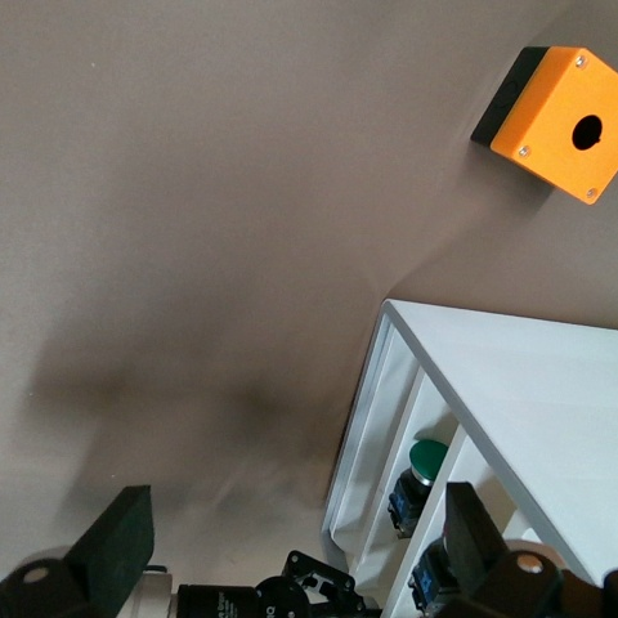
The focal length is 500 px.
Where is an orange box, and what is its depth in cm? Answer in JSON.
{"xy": [568, 122], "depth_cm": 30.8}
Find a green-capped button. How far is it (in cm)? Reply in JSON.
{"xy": [428, 457], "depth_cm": 37.0}
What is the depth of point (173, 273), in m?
0.370
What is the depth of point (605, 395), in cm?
33.4
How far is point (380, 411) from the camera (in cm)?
43.7
